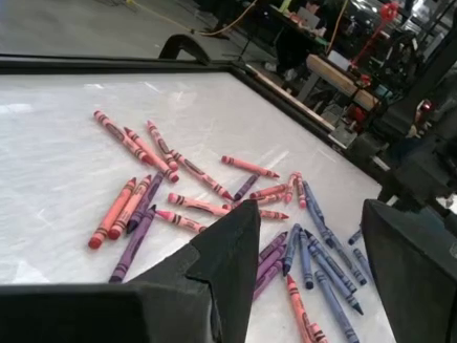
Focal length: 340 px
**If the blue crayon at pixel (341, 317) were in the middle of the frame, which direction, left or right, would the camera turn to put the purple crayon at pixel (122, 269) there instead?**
left

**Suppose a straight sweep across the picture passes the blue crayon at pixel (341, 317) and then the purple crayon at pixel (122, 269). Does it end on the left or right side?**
left

